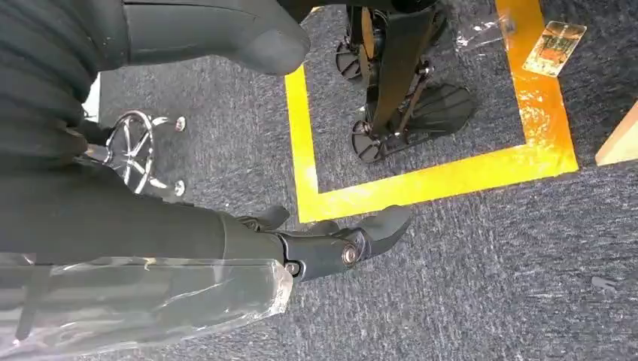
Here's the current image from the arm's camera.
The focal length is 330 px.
[INFO] foreground pick, the card at pixel (555, 47) vs point (317, 70): The card at pixel (555, 47).
[INFO] foreground pick, point (393, 99) vs point (511, 71): Point (393, 99).
[INFO] foreground pick, point (471, 52) vs point (194, 82): Point (471, 52).
